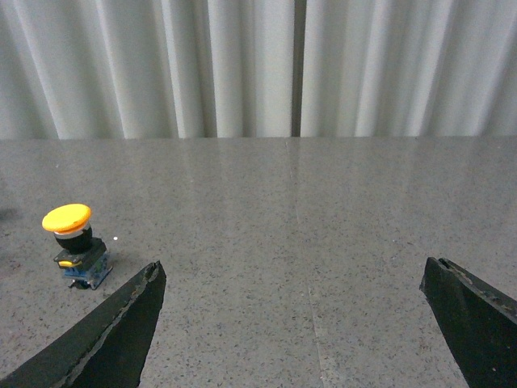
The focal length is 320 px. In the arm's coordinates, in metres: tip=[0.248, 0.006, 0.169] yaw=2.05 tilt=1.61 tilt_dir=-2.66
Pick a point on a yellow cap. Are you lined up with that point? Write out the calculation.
Yellow cap: pixel (67, 218)
Where the gripper would land, going straight down: below the image
Error right in the image ≈ -0.180 m
Error up in the image ≈ 0.162 m
Image right, in the arm's axes = (cos(yaw), sin(yaw)) = (cos(2.05), sin(2.05)) = (-0.461, 0.887)
Image up, in the arm's axes = (-sin(yaw), cos(yaw)) = (-0.887, -0.461)
Move = error right × image right + error up × image up = -0.180 × (-0.461, 0.887) + 0.162 × (-0.887, -0.461) = (-0.061, -0.234) m
Goal = tip + move = (0.248, 0.006) + (-0.061, -0.234) = (0.187, -0.228) m
Distance to move = √((-0.061)² + (-0.234)²) = 0.242 m
Lined up (within 0.02 m)? 0.242 ≥ 0.02, so no
